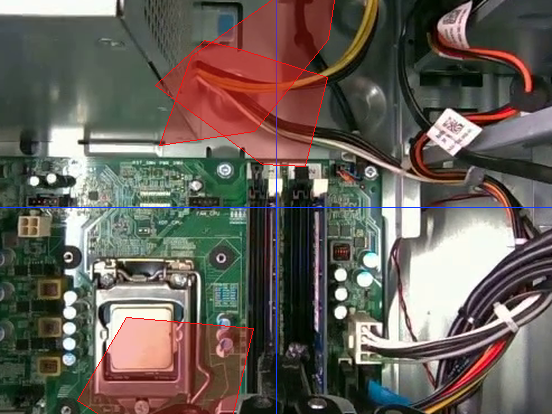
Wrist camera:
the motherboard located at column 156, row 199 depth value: 21.7 cm
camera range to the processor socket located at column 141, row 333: 21.0 cm
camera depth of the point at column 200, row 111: 22.7 cm
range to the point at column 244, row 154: 22.9 cm
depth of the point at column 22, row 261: 21.1 cm
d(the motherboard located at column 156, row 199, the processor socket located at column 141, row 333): 6.5 cm
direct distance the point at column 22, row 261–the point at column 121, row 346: 6.4 cm
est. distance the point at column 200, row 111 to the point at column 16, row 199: 10.2 cm
